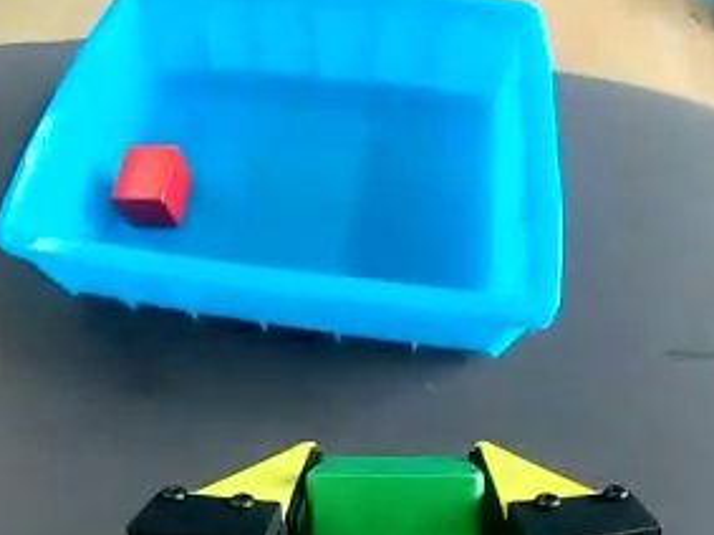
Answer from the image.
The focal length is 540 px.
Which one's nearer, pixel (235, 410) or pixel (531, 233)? Pixel (531, 233)
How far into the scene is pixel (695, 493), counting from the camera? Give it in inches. 8.1 in
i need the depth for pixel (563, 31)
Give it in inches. 52.7 in
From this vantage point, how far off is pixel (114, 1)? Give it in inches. 9.6 in
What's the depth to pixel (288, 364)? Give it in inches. 9.4 in
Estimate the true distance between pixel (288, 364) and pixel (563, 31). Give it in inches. 57.0 in
